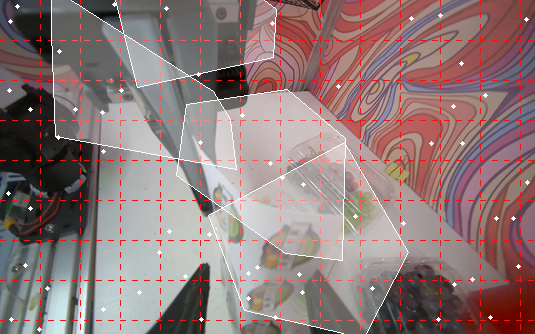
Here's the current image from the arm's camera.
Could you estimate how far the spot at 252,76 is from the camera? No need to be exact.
72 cm

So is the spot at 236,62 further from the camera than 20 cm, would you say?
No

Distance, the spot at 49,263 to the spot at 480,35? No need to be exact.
87 cm

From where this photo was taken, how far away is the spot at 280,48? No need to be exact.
68 cm

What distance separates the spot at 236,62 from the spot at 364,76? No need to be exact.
64 cm

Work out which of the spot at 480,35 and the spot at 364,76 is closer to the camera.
The spot at 480,35

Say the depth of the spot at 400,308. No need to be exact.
26 cm

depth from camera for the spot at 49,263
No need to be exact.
26 cm

